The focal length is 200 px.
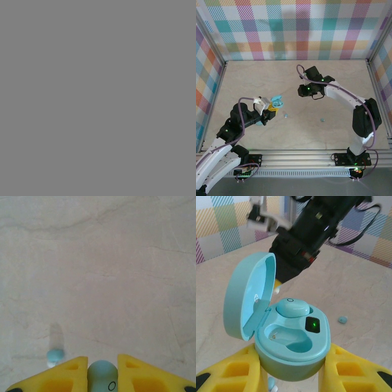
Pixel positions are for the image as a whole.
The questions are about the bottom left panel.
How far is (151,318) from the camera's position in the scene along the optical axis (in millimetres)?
219

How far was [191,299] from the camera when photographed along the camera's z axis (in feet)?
0.670

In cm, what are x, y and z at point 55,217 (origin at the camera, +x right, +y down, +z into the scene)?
(-5.8, -10.6, 27.1)

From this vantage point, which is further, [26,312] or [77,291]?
[26,312]

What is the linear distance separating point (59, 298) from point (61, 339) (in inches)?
2.10

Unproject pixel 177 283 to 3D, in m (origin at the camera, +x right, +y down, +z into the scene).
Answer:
(0.085, -0.011, 0.210)

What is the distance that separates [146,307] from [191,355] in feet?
0.217

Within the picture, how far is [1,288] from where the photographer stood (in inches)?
12.06

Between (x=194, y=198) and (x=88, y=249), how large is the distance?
129 millimetres

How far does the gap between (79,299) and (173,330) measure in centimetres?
11.7

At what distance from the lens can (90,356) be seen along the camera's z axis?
0.246 m

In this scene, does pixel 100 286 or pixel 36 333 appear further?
pixel 36 333

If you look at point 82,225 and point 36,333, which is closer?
point 82,225

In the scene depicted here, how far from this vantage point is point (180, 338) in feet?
0.680

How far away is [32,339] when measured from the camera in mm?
281

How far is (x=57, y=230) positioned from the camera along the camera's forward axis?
0.885ft

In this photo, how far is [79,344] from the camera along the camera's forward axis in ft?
0.827
